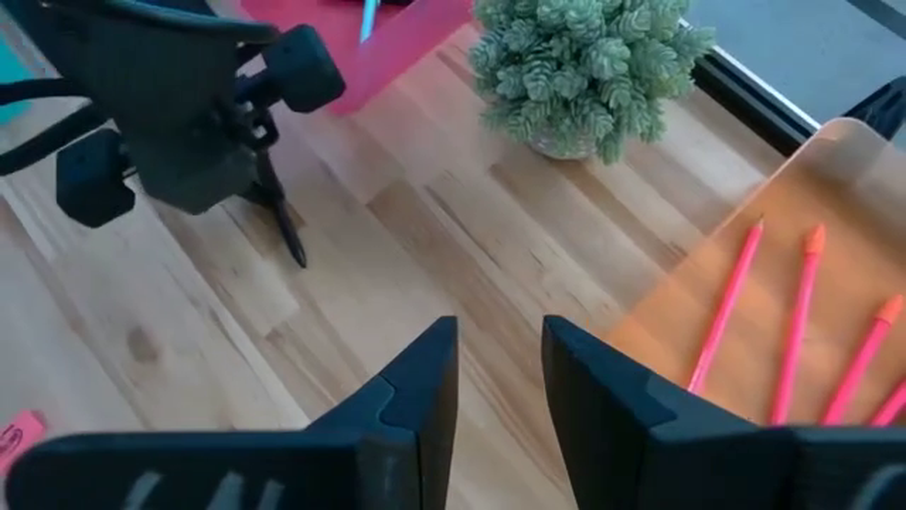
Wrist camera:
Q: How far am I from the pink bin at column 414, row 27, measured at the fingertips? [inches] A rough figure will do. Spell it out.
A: thirteen inches
